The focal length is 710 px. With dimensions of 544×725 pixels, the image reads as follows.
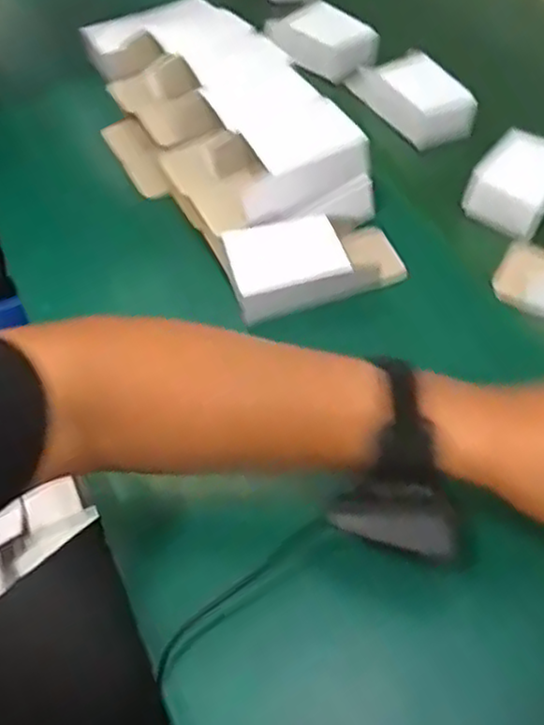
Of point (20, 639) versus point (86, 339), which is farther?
point (20, 639)

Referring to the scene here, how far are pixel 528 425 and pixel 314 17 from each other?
62.0 centimetres

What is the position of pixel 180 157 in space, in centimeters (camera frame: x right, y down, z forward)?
(-8.3, -18.5, 63.0)

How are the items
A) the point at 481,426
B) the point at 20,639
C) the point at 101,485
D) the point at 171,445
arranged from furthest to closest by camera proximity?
the point at 20,639, the point at 101,485, the point at 171,445, the point at 481,426

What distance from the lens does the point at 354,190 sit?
59.9 cm

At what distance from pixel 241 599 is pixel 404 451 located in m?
0.16

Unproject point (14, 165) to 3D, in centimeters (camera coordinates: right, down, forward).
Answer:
(-27.1, -20.9, 75.0)

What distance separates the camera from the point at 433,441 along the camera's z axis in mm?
353

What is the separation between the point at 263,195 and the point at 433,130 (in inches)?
9.53

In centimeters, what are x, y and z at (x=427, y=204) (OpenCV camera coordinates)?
(14.6, -14.9, 64.6)

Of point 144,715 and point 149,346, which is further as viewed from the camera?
point 144,715

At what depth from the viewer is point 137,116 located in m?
0.69

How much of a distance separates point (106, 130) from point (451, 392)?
54.2 cm

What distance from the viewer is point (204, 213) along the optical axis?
0.59m

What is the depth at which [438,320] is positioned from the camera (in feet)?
2.18

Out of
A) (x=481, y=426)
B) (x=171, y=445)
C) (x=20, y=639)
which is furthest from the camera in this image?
(x=20, y=639)

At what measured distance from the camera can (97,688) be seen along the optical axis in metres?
0.65

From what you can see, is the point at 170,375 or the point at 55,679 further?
the point at 55,679

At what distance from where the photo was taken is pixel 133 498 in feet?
1.63

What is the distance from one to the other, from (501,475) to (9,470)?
0.770ft

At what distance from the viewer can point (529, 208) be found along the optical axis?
587 millimetres

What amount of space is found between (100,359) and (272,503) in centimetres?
20.3

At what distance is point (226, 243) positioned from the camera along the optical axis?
574 mm
